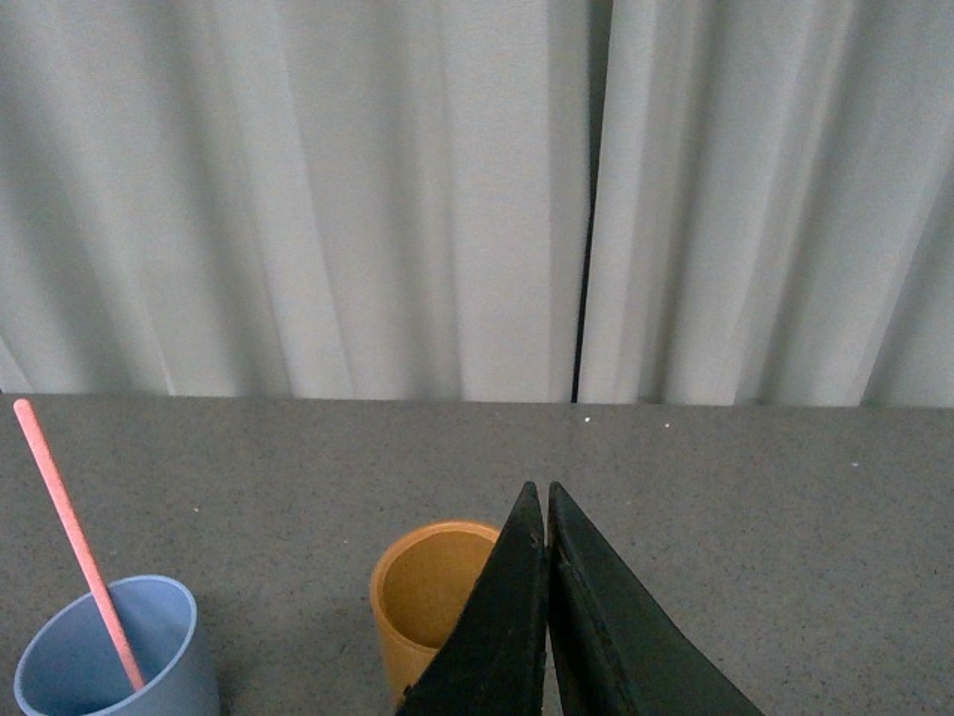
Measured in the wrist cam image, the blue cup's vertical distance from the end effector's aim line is two hundred twenty-one millimetres down.
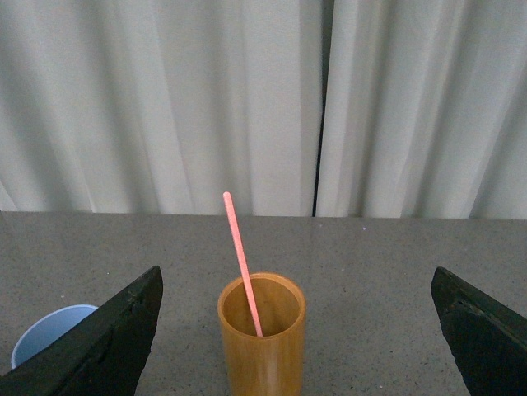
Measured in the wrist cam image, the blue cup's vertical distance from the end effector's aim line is one hundred ninety-five millimetres down.
